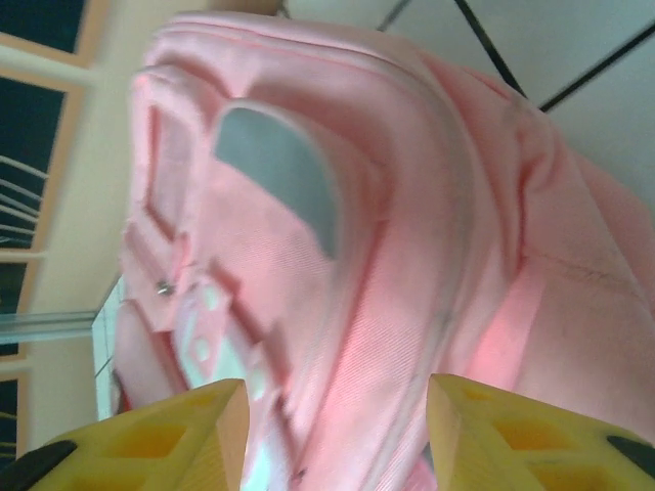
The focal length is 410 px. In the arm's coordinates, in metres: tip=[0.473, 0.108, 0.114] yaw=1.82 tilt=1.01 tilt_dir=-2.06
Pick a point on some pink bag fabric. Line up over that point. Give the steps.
Pink bag fabric: at (360, 220)
Going straight down, the gripper lands at: (420, 381)
Error right in the picture: about -0.009 m
Error up in the picture: about 0.046 m
Picture right, in the arm's axes = (cos(yaw), sin(yaw)) = (cos(1.82), sin(1.82)) = (-0.247, 0.969)
Picture up, in the arm's axes = (-sin(yaw), cos(yaw)) = (-0.969, -0.247)
Move = error right * picture right + error up * picture up = -0.009 * (-0.247, 0.969) + 0.046 * (-0.969, -0.247) = (-0.042, -0.020) m
New position = tip + move = (0.473, 0.108) + (-0.042, -0.020) = (0.431, 0.088) m
Length of the move = sqrt((-0.042)^2 + (-0.020)^2) = 0.047 m
Lined up before the move (within 0.02 m)? 0.047 >= 0.02, so no
